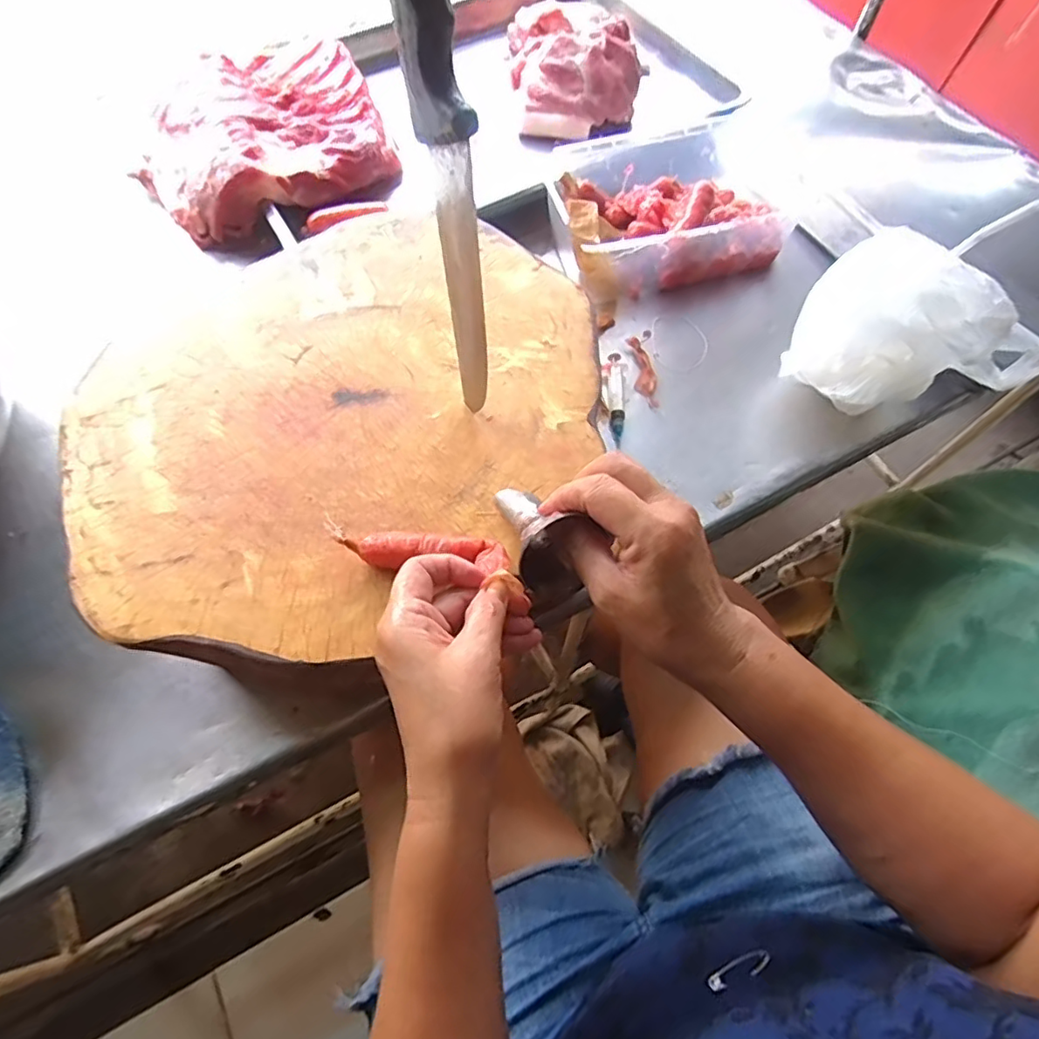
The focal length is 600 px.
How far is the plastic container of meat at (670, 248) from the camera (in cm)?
63.8
